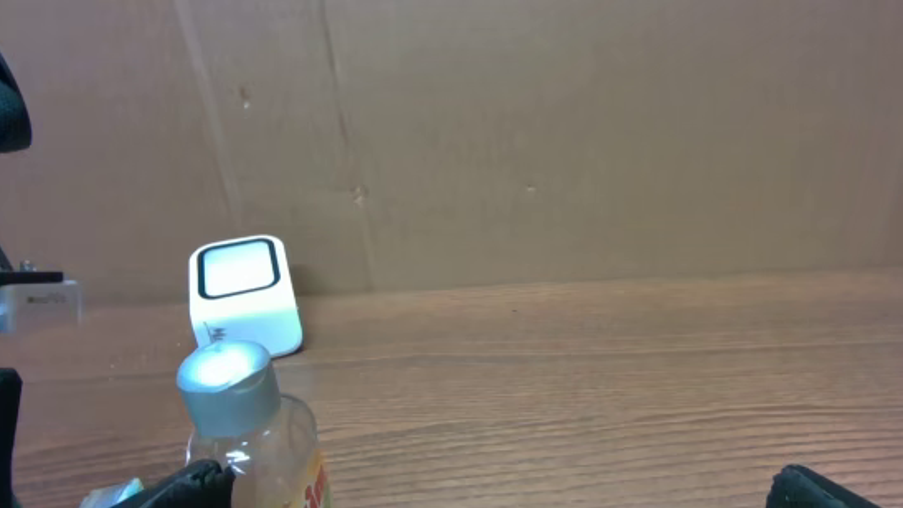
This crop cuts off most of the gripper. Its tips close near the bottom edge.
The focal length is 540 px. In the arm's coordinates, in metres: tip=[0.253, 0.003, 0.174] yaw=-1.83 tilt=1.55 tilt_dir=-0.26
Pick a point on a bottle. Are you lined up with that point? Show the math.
Bottle: pixel (256, 426)
Spot straight below the gripper: below the picture
Offset right in the picture ≈ -0.095 m
Offset up in the picture ≈ 0.079 m
Picture right, in the arm's axes = (cos(yaw), sin(yaw)) = (cos(-1.83), sin(-1.83)) = (-0.256, -0.967)
Picture up, in the arm's axes = (-sin(yaw), cos(yaw)) = (0.967, -0.256)
Move = offset right × picture right + offset up × picture up = -0.095 × (-0.256, -0.967) + 0.079 × (0.967, -0.256) = (0.101, 0.072) m
New position = tip + move = (0.253, 0.003) + (0.101, 0.072) = (0.354, 0.075) m
Distance to move = √(0.101² + 0.072²) = 0.124 m
Lined up (within 0.02 m)? 0.124 ≥ 0.02, so no
